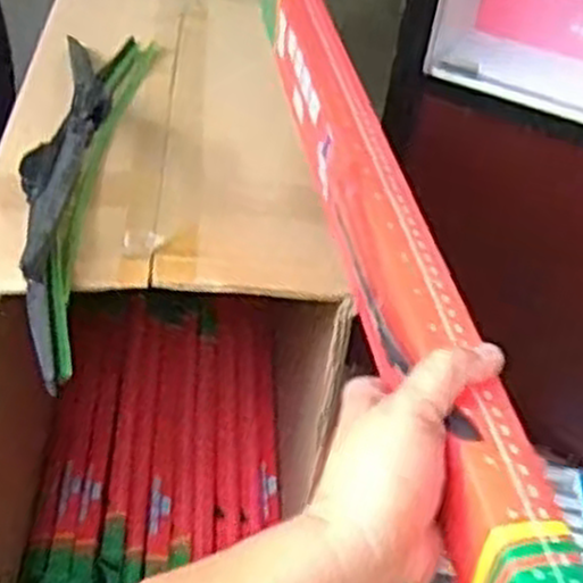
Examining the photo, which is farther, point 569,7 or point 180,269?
point 569,7

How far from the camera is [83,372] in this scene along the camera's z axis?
1124 mm

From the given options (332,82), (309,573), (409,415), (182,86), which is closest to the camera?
(309,573)

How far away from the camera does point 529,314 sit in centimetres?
116.1

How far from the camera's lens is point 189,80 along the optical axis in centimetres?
83.4

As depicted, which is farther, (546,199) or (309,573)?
(546,199)

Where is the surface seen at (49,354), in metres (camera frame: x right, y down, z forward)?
(-0.141, 0.036, 0.511)

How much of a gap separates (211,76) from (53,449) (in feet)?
1.54

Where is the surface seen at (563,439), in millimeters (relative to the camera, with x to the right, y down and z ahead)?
(346, 193, 1199)

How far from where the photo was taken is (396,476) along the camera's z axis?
341 mm

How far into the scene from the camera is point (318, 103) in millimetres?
579

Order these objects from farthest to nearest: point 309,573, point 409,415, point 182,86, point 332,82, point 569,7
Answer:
point 569,7 → point 182,86 → point 332,82 → point 409,415 → point 309,573

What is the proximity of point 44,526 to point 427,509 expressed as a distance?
696 mm

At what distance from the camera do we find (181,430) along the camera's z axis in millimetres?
1072

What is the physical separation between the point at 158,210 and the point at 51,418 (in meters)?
0.48

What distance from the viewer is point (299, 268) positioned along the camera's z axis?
648 mm

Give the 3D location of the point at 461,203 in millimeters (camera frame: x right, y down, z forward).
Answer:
(202, -103, 1131)

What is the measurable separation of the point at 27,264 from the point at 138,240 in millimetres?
83

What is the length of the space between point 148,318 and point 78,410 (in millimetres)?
183

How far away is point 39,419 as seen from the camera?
3.427 feet

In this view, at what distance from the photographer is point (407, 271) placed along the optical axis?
43.4 cm

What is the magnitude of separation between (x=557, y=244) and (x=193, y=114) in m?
0.52

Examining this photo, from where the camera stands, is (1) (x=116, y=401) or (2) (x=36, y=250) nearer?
(2) (x=36, y=250)
